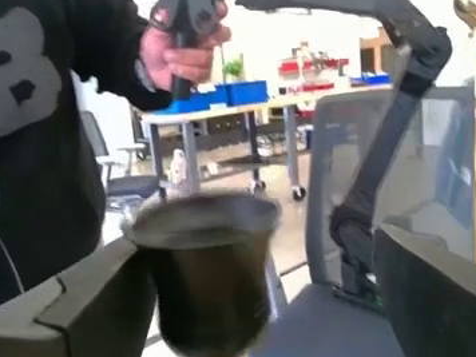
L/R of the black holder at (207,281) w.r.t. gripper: left
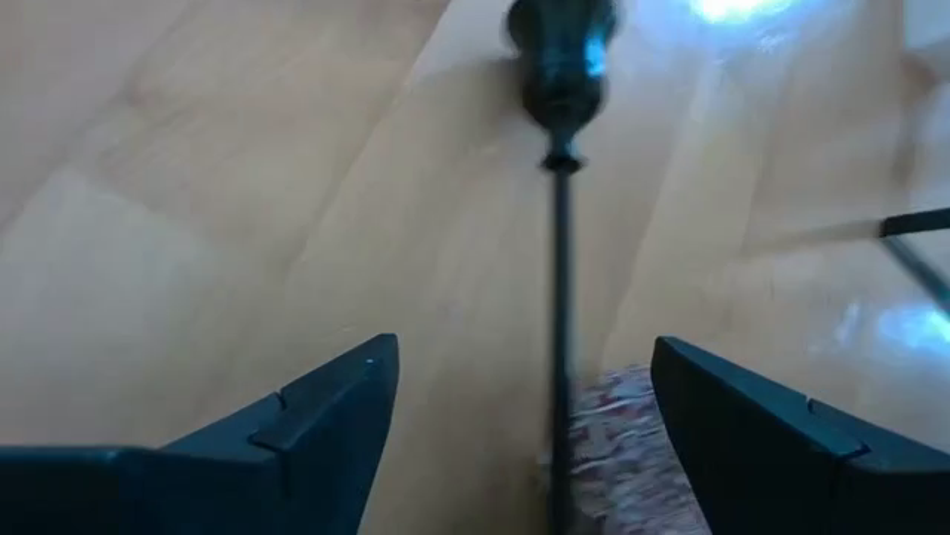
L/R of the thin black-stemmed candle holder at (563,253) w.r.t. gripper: right
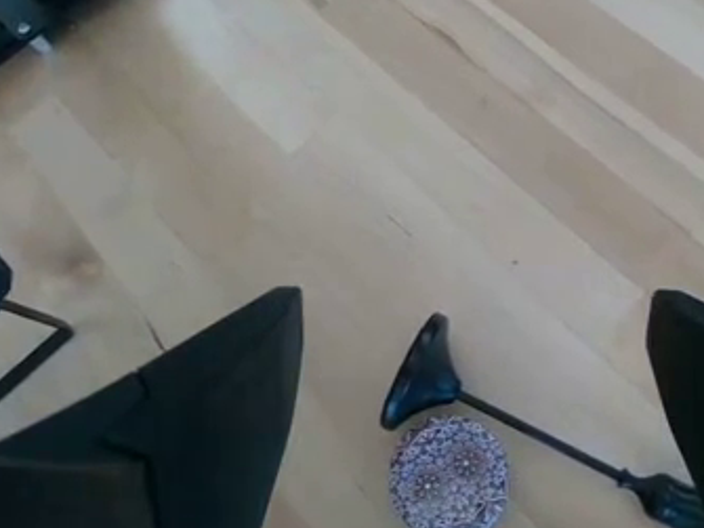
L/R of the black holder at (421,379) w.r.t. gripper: left
